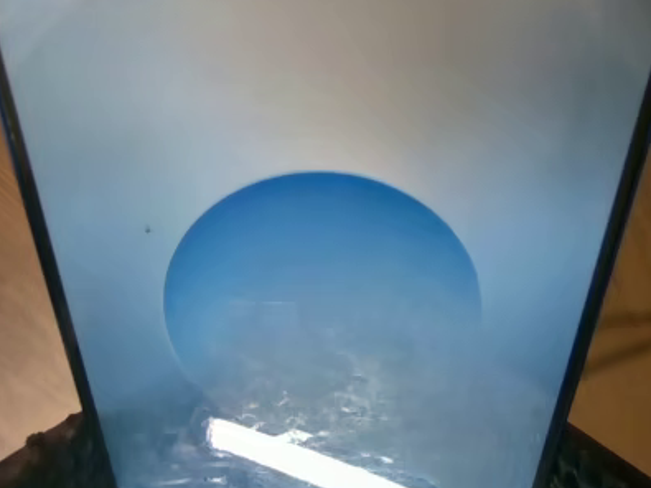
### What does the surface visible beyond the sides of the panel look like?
It is a brown surface that looks like wood.

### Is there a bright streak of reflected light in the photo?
Yes, there is.

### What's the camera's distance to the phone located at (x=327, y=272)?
7.2 centimetres from the camera.

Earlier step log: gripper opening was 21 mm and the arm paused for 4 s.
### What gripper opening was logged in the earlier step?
21 mm

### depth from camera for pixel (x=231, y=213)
Close to 6.8 centimetres.

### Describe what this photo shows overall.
A flat, glossy panel with dark edges, resembling a device screen, fills most of the view. It shows a large blue rounded shape on a pale blue-grey background, with a bright white glare near the bottom. Brown wood-like areas and dark shapes in the lower corners appear on either side.

